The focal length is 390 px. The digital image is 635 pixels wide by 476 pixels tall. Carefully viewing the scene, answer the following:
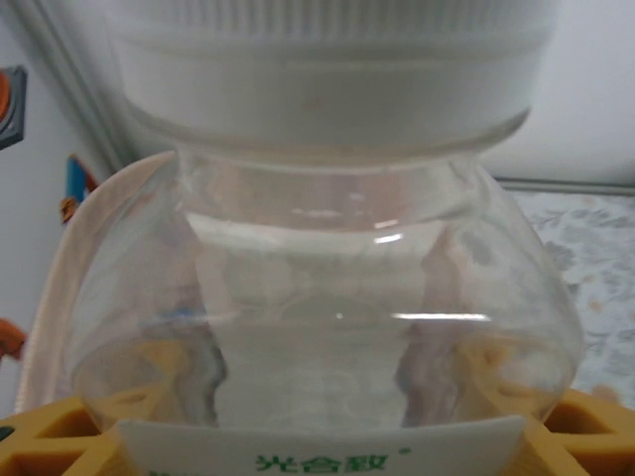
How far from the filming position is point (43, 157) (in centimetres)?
45.9

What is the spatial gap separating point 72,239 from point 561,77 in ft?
1.974

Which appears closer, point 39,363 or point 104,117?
point 39,363

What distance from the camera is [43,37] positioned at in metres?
0.421

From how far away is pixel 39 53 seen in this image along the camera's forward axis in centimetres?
43.5

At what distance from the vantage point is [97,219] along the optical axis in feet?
0.866

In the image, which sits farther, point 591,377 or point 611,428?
point 591,377

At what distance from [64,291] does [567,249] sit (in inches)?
26.05

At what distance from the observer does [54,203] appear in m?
0.485

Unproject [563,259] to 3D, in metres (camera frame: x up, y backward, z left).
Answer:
(-0.033, -0.596, -0.385)

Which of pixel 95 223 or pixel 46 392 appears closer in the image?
pixel 46 392

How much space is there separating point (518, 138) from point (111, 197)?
1.975 ft

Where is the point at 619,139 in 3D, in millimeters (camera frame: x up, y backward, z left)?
(160, -626, -496)

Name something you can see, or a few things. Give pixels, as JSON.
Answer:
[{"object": "clear bottle", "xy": [327, 297]}, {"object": "white label", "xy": [317, 451]}]

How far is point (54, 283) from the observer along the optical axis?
8.91 inches

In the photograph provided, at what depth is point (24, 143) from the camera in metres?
0.427

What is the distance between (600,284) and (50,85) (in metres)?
0.798

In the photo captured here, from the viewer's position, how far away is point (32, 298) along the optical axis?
1.481 ft
